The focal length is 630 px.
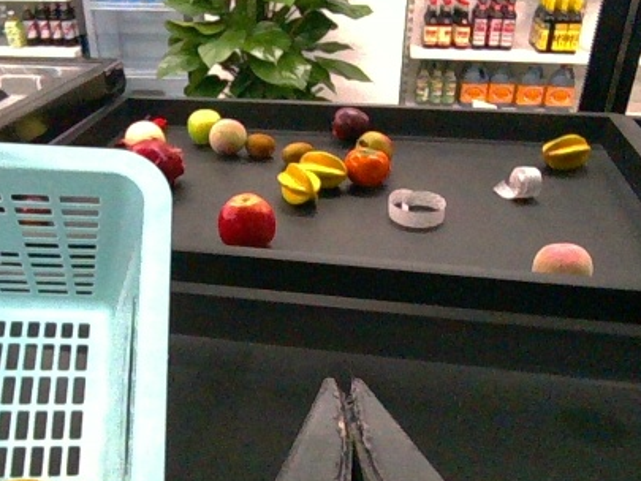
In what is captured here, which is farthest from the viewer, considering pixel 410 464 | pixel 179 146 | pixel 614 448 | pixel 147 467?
pixel 179 146

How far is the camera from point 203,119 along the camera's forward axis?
1414 millimetres

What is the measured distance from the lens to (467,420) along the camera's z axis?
2.304 feet

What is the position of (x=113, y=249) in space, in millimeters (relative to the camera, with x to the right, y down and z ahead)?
(-153, 6, 456)

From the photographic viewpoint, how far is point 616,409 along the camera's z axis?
723 mm

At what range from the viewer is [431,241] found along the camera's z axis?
104.8 cm

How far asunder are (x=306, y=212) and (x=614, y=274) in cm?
50.0

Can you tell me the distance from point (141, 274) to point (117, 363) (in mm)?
140

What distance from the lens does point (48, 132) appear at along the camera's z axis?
125.3 cm

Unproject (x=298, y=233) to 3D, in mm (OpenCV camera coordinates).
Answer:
(-39, -12, 1058)

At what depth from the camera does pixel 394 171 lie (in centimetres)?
129.8

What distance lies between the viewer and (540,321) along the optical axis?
0.76 meters

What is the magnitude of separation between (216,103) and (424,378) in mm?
995

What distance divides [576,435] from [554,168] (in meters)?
0.77

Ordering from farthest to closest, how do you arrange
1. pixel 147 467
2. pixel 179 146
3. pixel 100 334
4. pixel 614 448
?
pixel 179 146
pixel 614 448
pixel 100 334
pixel 147 467

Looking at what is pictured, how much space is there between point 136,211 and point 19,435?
224mm

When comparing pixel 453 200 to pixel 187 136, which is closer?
pixel 453 200

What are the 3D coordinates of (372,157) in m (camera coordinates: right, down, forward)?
(0.098, -0.158, 1.219)

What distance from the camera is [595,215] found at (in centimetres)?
114.0

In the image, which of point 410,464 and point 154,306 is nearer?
point 410,464

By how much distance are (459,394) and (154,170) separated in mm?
487

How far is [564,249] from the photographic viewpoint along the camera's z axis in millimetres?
944

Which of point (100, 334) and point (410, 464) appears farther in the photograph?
point (100, 334)
